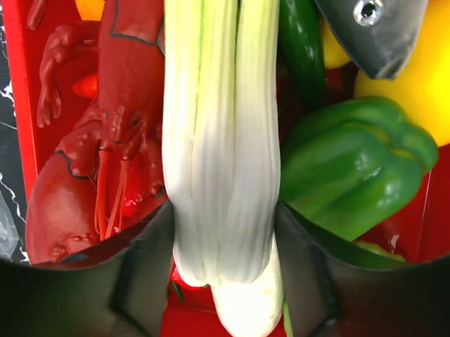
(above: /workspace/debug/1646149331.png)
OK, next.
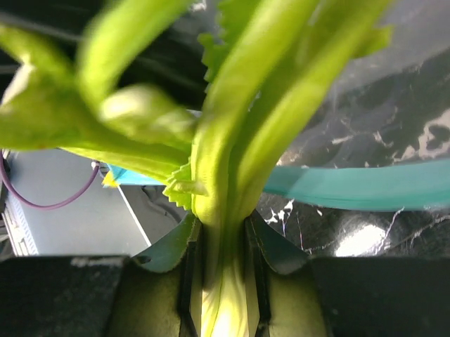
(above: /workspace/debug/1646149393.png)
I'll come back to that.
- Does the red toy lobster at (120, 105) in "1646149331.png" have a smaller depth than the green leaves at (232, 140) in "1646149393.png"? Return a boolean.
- False
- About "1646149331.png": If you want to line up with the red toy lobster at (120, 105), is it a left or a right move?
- Left
